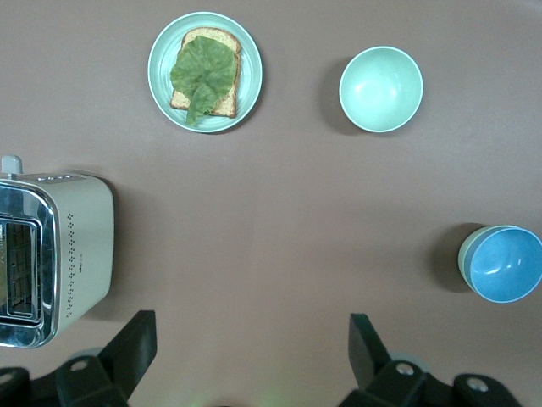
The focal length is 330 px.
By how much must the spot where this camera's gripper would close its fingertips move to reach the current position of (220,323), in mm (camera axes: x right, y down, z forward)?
(-97, 172, 496)

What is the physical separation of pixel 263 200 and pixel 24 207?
366mm

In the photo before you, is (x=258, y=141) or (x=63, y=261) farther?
(x=258, y=141)

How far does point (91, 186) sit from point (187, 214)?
0.170 meters

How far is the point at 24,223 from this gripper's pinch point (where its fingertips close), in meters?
0.443

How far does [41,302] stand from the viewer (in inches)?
18.70

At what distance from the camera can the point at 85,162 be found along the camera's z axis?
618 mm

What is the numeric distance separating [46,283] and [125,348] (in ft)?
1.458

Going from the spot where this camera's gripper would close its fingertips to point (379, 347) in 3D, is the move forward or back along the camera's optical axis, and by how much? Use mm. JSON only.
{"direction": "back", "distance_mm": 45}

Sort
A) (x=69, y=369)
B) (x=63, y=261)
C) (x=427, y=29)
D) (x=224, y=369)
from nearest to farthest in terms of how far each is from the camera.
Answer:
(x=69, y=369)
(x=63, y=261)
(x=427, y=29)
(x=224, y=369)

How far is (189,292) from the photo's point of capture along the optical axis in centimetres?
65.2

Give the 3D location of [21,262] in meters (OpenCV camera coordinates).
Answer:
(-0.382, 0.084, 0.493)

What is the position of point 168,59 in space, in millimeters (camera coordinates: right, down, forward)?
(-183, -258, 571)

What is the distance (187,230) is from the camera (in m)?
0.632

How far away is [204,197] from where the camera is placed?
0.621 m

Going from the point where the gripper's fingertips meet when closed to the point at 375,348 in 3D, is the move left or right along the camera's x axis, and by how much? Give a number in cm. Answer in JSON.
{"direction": "right", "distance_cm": 4.7}

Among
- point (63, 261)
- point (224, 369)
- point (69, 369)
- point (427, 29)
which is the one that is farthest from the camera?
point (224, 369)

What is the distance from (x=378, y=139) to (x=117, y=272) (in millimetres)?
565

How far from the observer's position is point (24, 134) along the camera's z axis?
613 millimetres

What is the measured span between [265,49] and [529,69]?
46.0cm

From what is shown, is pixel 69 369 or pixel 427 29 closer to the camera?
pixel 69 369

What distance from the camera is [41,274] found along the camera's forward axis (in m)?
0.466

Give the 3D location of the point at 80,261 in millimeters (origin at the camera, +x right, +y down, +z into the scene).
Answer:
(-306, 86, 517)

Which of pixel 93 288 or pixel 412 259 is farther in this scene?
pixel 412 259

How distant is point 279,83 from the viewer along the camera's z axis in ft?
1.913

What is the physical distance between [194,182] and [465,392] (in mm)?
571

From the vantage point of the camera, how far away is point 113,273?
0.652 metres
